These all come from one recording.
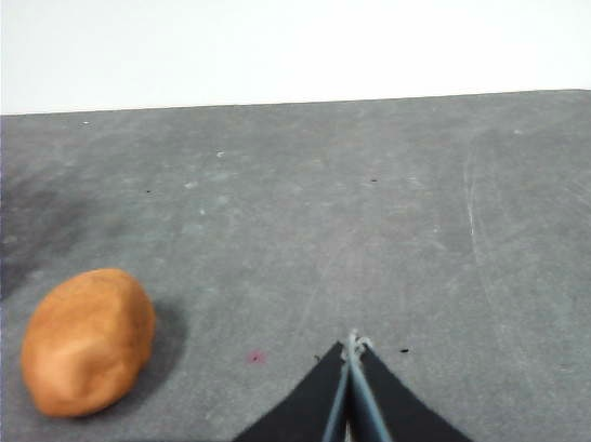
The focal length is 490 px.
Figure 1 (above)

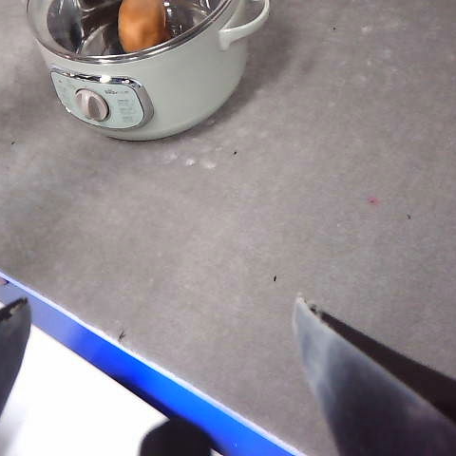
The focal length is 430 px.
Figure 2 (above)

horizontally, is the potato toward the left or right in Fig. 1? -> left
